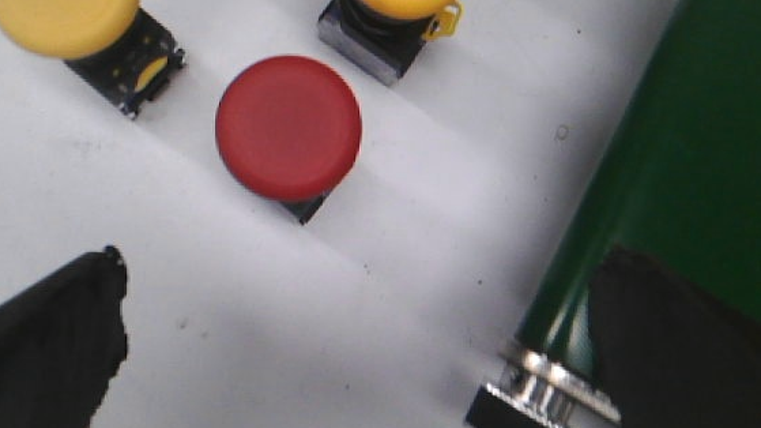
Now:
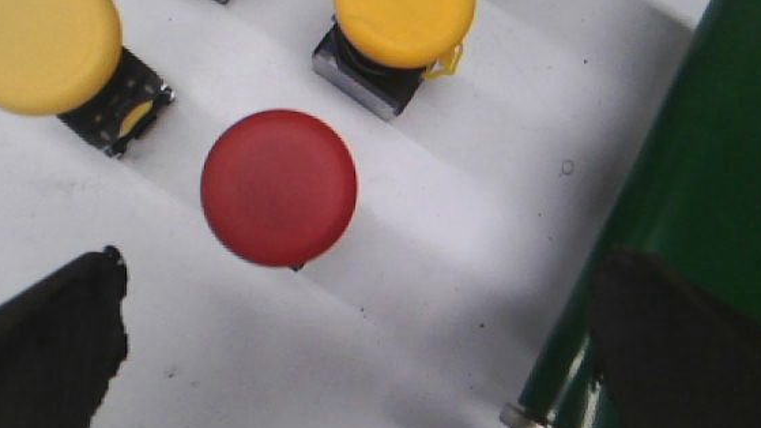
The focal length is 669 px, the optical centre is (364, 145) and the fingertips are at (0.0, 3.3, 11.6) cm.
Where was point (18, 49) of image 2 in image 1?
out of view
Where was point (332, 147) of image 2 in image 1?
[339, 91]
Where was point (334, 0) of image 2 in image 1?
out of view
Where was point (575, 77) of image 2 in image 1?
[568, 46]
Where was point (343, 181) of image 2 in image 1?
[348, 122]
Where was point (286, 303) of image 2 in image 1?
[292, 259]
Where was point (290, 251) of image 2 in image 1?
[298, 185]
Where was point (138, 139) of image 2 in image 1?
[151, 102]
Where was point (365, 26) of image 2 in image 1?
out of view
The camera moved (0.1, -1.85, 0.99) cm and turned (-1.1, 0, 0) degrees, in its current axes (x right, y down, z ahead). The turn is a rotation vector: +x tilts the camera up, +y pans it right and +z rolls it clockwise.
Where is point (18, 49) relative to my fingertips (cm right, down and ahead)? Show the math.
Match in image 1: out of view, so can't triangulate
Estimated depth ≈ 16.1 cm
Right of the camera = (x − centre x) × depth / focal length = (18 − 364) × 16.1 / 669 = -8.3 cm
Down from the camera = (y − centre y) × depth / focal length = (49 − 145) × 16.1 / 669 = -2.3 cm
From the fingertips = (right, down, depth) − fingertips = (-8.3, -2.3, 16.1) − (0.0, 3.3, 11.6) = (-8.3, -5.6, 4.5) cm
If I closed now, would that point be between the fingertips? no
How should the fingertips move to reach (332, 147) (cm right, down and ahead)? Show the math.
Match in image 1: (339, 91)
Lens distortion: small
With the camera's turn undone = (339, 91) rotated by (1.1, 0, 0) degrees = (339, 78)
Parallax in y = 78 − 147 = -69 px
Pixels from centre = 78 − 145 = -67 px
Depth = (focal length × move down − pixels from centre × move ahead) / parallax = (669 × (-1.85) − (-67) × 0.99) / (-69) = (-1237.65 − (-66.33)) / (-69) = -1171.32 / (-69) = 17.0 cm
Right of the camera = (x − centre x) × depth / focal length = (332 − 364) × 17.0 / 669 = -0.8 cm
Down from the camera = (y − centre y) × depth / focal length = (147 − 145) × 17.0 / 669 = 0.1 cm
From the fingertips = (right, down, depth) − fingertips = (-0.8, 0.1, 17.0) − (0.0, 3.3, 11.6) = (-0.8, -3.2, 5.4) cm
If I closed now, would that point be between the fingertips? no
